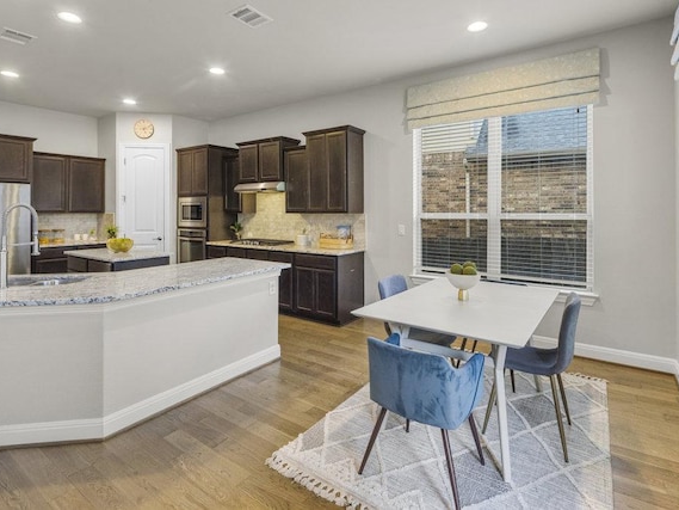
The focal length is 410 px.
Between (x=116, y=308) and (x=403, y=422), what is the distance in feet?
6.16

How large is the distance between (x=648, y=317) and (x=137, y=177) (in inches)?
260

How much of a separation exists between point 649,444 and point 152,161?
6.59 meters

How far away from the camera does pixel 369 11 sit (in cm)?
322

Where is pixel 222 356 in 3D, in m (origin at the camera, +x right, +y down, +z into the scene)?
(-0.91, 0.78, 3.12)

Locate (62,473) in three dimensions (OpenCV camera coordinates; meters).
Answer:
(-1.40, 1.10, 2.01)

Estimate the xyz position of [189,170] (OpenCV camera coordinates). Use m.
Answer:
(-2.30, -1.29, 6.12)

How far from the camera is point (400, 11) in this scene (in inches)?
127

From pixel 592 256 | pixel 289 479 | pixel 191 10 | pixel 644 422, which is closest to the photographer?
pixel 289 479

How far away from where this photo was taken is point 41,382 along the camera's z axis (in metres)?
2.23

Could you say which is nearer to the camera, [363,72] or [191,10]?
[191,10]

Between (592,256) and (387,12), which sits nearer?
(387,12)

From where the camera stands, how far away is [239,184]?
19.6ft

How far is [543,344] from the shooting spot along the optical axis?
4.03 m

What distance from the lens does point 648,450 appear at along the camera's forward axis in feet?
7.61

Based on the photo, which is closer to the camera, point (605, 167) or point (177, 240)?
point (605, 167)

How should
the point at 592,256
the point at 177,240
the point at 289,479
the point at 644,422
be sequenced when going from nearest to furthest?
the point at 289,479 < the point at 644,422 < the point at 592,256 < the point at 177,240

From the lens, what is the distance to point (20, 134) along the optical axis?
18.5 ft

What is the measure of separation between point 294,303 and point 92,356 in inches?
116

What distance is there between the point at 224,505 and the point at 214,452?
17.6 inches

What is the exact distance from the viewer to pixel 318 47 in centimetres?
386

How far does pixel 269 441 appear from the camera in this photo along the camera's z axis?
7.74 ft

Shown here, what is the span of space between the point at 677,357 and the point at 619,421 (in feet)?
4.16
